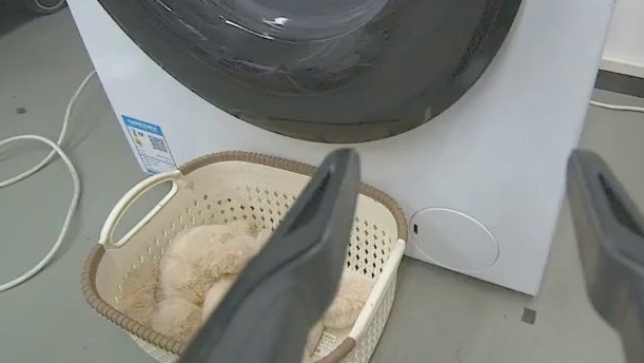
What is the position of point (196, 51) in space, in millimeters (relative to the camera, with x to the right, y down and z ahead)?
(-122, -132, 552)

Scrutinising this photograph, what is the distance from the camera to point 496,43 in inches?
14.19

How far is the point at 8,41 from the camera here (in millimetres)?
1324

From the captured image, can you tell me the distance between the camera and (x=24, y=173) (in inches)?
37.54

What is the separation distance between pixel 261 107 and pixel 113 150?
0.507 metres

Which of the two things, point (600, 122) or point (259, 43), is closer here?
point (259, 43)

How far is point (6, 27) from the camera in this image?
4.547 feet

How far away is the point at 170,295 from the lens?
621mm

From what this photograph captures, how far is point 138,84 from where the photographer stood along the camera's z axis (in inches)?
28.11

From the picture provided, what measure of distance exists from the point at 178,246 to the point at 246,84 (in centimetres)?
21.2

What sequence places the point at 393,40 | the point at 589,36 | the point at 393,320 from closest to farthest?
the point at 589,36
the point at 393,40
the point at 393,320

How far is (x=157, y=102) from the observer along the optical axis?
0.721 m

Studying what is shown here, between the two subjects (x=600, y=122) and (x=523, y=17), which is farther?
(x=600, y=122)

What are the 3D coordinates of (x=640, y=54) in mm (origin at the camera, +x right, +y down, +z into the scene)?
(586, -236, 850)

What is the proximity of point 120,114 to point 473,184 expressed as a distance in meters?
0.504

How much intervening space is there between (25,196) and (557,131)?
81.3 centimetres

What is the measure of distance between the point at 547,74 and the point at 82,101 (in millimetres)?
944

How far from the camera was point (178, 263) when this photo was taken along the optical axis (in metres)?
0.627

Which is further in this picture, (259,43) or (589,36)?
(259,43)

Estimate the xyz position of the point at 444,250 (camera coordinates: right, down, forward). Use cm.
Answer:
(14.9, 8.5, 63.5)

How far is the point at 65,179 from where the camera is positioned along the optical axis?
93.2cm

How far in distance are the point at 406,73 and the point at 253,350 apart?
0.382 metres

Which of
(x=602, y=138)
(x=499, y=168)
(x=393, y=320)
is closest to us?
(x=499, y=168)
